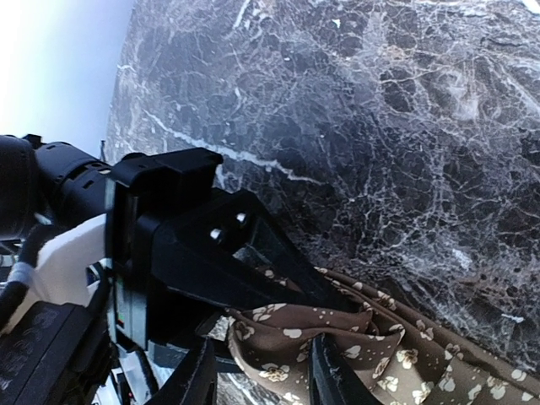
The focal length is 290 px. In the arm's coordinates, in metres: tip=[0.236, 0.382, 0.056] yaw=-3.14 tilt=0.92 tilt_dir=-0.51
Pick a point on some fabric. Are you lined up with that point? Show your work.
Fabric: at (409, 360)
Where the gripper would land, going straight down: (263, 349)
Offset right in the image: about 0.040 m
Offset up in the image: about -0.006 m
Image right, in the arm's axes = (cos(yaw), sin(yaw)) = (cos(-3.14), sin(-3.14)) = (-1.000, -0.002)
Image up, in the arm's axes = (-sin(yaw), cos(yaw)) = (0.002, -1.000)
Move = offset right * image right + offset up * image up = 0.040 * (-1.000, -0.002) + (-0.006) * (0.002, -1.000) = (-0.040, 0.006) m
Target = tip + move = (0.236, 0.382) + (-0.040, 0.006) = (0.196, 0.388) m
Length of the move = sqrt((-0.040)^2 + 0.006^2) = 0.040 m
Lined up (within 0.02 m)? 0.040 >= 0.02, so no
